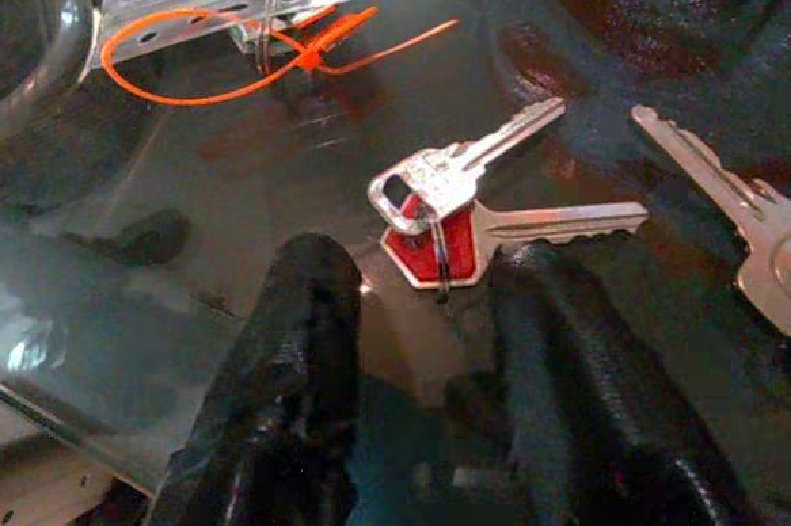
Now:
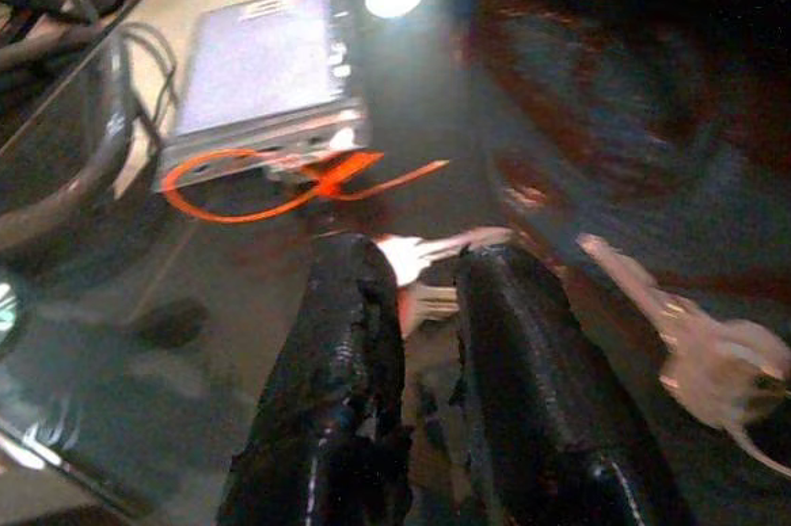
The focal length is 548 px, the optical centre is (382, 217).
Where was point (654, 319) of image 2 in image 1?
[728, 209]
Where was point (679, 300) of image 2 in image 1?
[755, 185]
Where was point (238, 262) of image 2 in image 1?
[207, 156]
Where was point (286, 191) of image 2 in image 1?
[259, 65]
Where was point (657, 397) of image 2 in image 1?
[726, 303]
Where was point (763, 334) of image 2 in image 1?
out of view
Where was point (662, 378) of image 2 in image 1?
[734, 281]
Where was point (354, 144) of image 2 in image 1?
out of view
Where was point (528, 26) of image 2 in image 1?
out of view
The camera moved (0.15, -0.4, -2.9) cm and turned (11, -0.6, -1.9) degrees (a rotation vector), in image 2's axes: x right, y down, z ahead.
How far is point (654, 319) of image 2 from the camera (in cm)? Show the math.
Match in image 1: (728, 209)
Lens distortion: small
With the camera's turn undone = (728, 209) rotated by (-11, 0.6, 1.9) degrees = (741, 328)
Shift in x = 741 - 654 = 87 px
Pixels from centre = 741 - 382 = 359 px
Depth = (focal length × move right - pixels from centre × move ahead) / shift = (548 × 0.15 - 359 × (-2.9)) / 87 = (82.2 - (-1041.1)) / 87 = 1123.3 / 87 = 12.9 cm
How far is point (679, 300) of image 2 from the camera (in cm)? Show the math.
Match in image 1: (755, 185)
Lens distortion: small
With the camera's turn undone = (755, 185) rotated by (-11, 0.6, 1.9) degrees = (766, 304)
Shift in x = 766 - 679 = 87 px
Pixels from centre = 766 - 382 = 384 px
Depth = (focal length × move right - pixels from centre × move ahead) / shift = (548 × 0.15 - 384 × (-2.9)) / 87 = (82.2 - (-1113.6)) / 87 = 1195.8 / 87 = 13.7 cm
